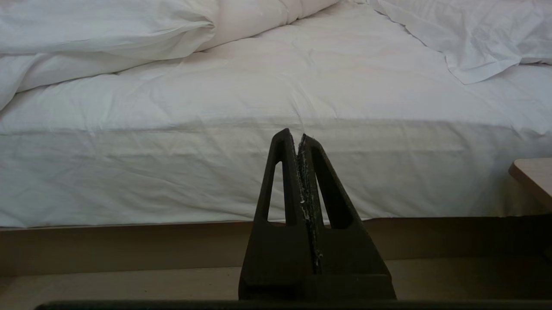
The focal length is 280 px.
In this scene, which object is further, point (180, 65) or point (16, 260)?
point (16, 260)

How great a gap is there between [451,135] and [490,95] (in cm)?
10.9

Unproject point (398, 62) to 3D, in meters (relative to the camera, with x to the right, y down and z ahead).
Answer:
(0.259, -0.198, 0.586)

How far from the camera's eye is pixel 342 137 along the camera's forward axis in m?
0.462

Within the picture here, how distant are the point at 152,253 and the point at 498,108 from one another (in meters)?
0.836

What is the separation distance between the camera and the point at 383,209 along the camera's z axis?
54.2 centimetres

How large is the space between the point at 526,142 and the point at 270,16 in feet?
2.143

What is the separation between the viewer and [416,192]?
0.517 m

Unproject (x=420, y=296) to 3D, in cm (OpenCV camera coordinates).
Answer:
(38.9, 37.7, 74.2)

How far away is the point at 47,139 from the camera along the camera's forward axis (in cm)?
47.3

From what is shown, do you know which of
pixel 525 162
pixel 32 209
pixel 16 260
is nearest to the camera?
pixel 525 162

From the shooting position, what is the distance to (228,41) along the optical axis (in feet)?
2.337

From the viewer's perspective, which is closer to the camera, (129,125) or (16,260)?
(129,125)

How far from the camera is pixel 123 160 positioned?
487 millimetres

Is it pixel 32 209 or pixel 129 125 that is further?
pixel 32 209

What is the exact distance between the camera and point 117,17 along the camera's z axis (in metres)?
0.513

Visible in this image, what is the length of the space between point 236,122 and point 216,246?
1.318 feet

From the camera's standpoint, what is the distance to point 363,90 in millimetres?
496

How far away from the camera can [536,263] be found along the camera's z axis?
0.772m

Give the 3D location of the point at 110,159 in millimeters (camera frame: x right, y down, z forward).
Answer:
(-288, 6, 486)

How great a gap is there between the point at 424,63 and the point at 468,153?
213mm

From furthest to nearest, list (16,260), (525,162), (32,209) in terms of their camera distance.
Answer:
(16,260)
(32,209)
(525,162)

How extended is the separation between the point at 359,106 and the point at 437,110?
0.126 m
